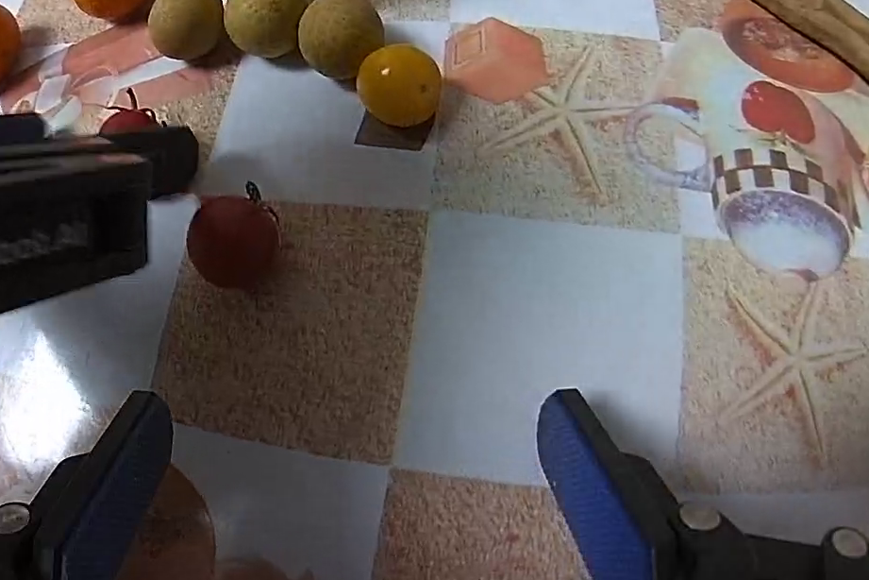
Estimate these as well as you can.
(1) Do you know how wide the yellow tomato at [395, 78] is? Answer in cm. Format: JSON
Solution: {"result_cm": 2.2}
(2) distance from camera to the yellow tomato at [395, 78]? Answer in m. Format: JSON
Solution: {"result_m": 0.142}
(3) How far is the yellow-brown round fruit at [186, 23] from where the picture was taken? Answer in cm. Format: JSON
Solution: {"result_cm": 16.5}
